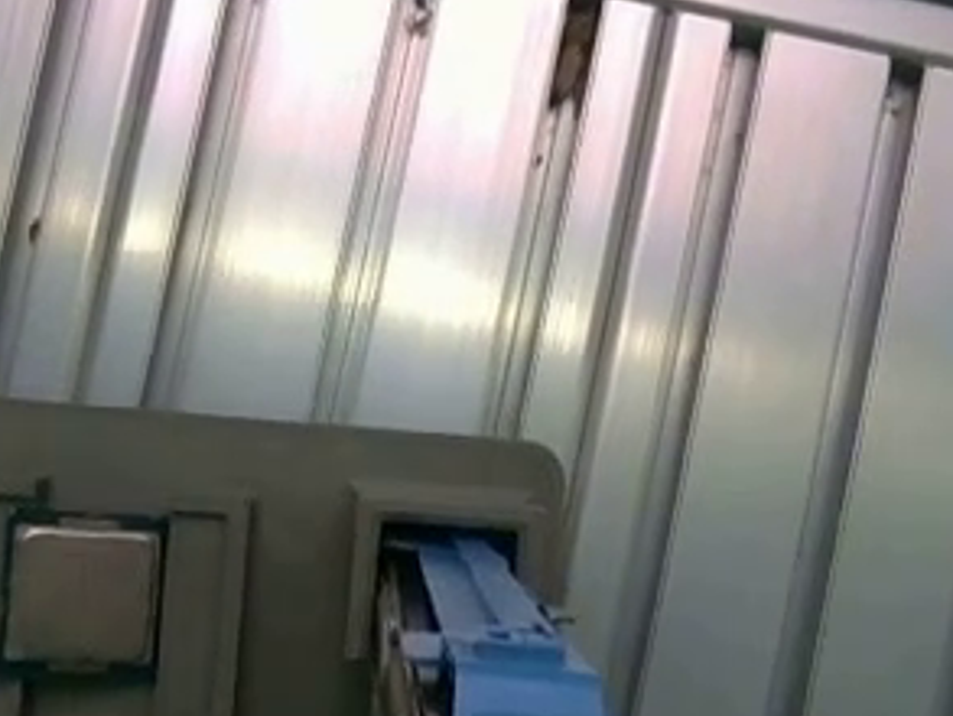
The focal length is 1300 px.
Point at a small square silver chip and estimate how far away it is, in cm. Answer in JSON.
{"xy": [79, 590], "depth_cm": 28.6}
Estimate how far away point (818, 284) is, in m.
0.312
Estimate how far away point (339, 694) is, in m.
0.295
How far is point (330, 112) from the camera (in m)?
0.310
